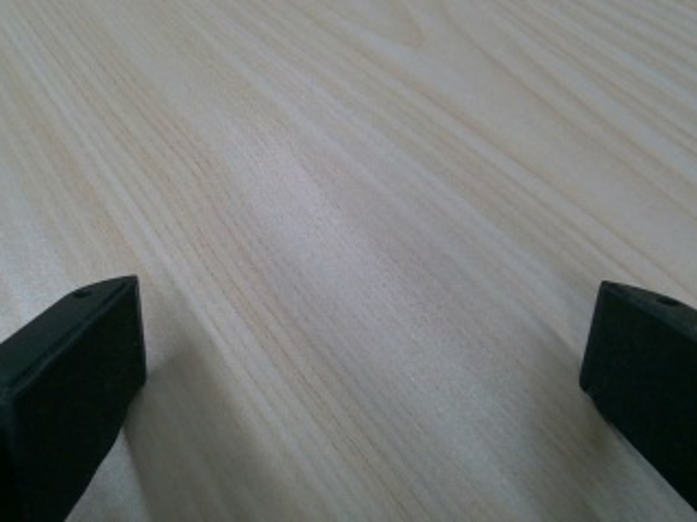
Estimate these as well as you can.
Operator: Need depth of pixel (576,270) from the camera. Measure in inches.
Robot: 4.4 inches
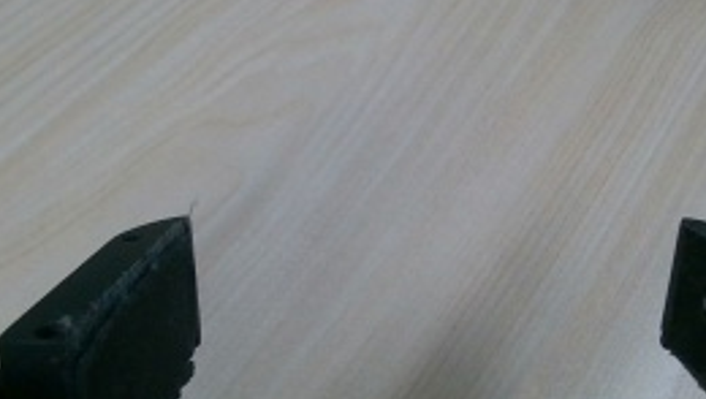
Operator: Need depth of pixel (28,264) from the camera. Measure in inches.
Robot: 6.3 inches
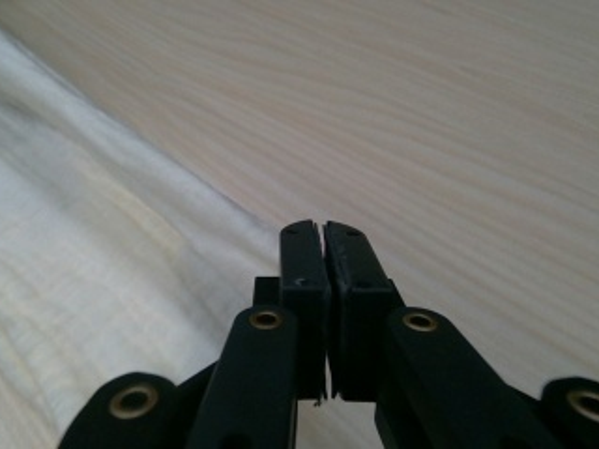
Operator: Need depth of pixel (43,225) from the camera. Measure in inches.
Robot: 7.1 inches
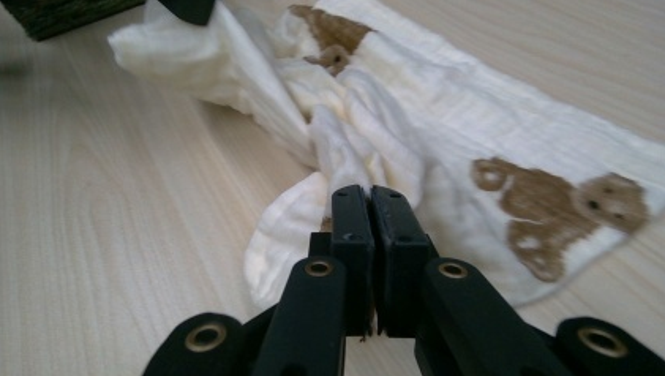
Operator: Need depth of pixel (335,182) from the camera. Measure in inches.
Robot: 4.3 inches
